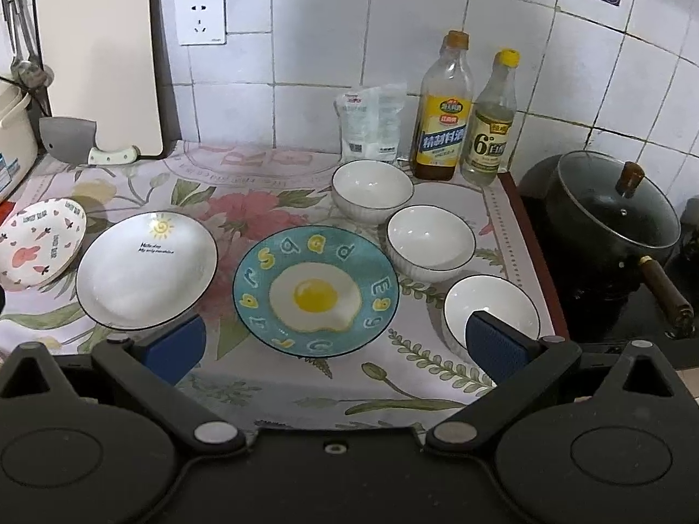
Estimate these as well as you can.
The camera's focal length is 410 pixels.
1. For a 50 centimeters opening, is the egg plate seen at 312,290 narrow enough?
Yes.
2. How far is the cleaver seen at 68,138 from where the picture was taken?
68.2 centimeters or so.
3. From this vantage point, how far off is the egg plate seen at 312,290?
It's 51.3 centimeters away.
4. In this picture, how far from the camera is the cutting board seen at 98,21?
Around 55.8 centimeters.
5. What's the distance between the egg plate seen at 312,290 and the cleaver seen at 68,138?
Close to 59.6 centimeters.
